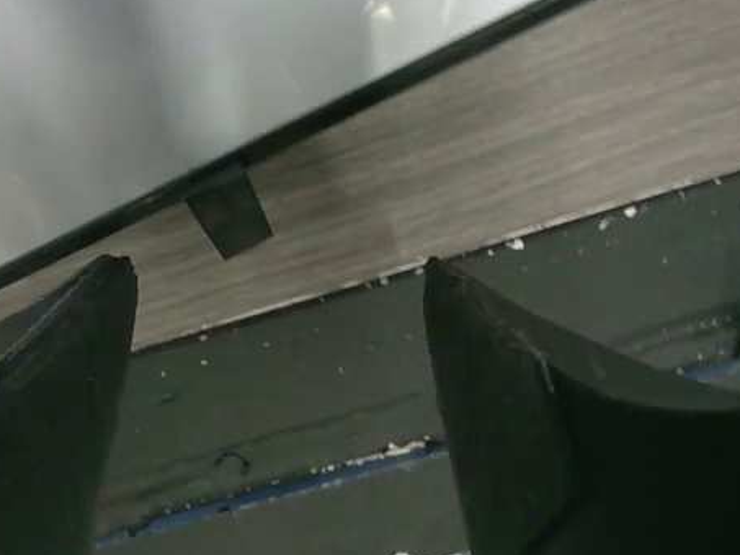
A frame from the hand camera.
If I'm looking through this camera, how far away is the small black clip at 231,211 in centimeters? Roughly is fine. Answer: ~14 cm.
